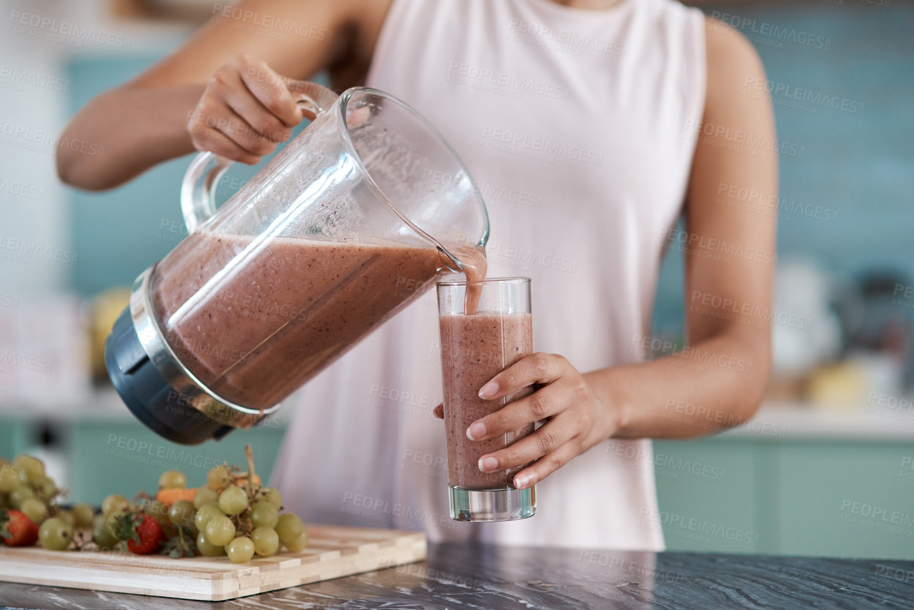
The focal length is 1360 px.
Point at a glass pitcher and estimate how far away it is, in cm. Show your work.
Location: (294, 264)
Edge pixels: (127, 404), (442, 138)
Size in pixels = √((442 − 127)² + (404 − 138)²) = 412 px
Real size ≈ 25.8 cm
Depth = focal length × real size / size in pixels = 1360 × 25.8 / 412 = 85.2 cm
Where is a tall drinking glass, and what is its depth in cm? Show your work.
Location: (466, 371)
Edge pixels: (482, 281), (482, 521)
Size in pixels = 521 − 281 = 240 px
Real size ≈ 14.5 cm
Depth = focal length × real size / size in pixels = 1360 × 14.5 / 240 = 82.2 cm
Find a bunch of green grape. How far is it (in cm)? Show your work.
Location: (242, 518)
Edge pixels: (179, 500), (307, 542)
Size in pixels = √((307 − 179)² + (542 − 500)²) = 135 px
Real size ≈ 8.9 cm
Depth = focal length × real size / size in pixels = 1360 × 8.9 / 135 = 89.7 cm
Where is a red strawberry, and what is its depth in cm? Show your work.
Location: (139, 532)
Edge pixels: (113, 521), (162, 543)
Size in pixels = √((162 − 113)² + (543 − 521)²) = 54 px
Real size ≈ 3.6 cm
Depth = focal length × real size / size in pixels = 1360 × 3.6 / 54 = 90.7 cm
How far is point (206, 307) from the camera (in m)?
0.845
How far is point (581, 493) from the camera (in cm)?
107.5
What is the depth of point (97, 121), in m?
0.976
